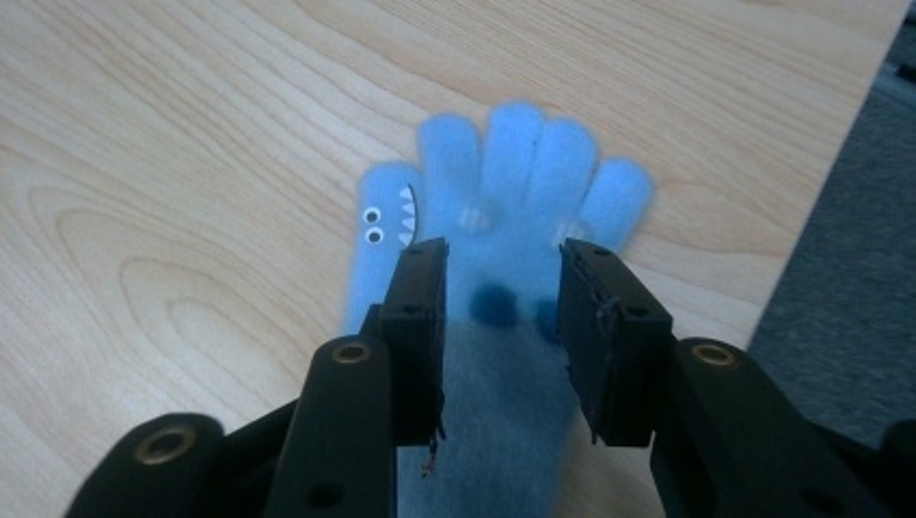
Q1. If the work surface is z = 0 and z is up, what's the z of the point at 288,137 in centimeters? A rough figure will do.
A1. 0 cm

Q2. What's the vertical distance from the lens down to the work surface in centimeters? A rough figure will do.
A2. 14 cm

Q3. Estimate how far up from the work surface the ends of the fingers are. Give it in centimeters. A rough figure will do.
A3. 3 cm

